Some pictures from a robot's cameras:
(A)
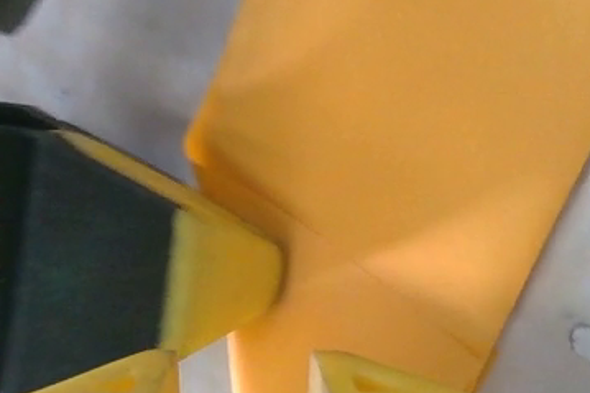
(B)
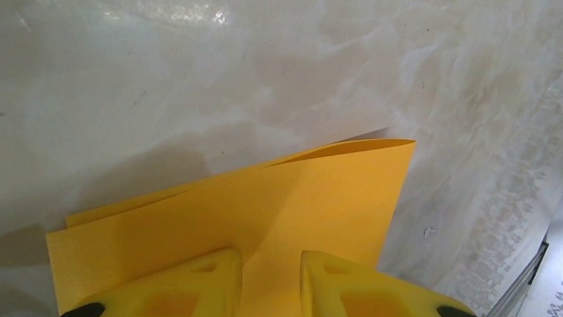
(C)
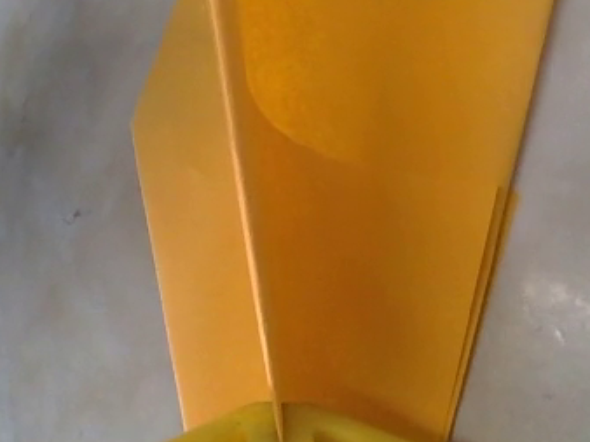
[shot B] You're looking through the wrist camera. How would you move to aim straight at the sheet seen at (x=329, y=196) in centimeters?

Right: 1.7 centimetres, then up: 1.0 centimetres.

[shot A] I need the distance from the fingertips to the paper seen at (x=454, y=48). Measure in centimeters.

8.7 centimetres.

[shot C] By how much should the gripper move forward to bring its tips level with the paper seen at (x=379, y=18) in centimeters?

4.4 centimetres.

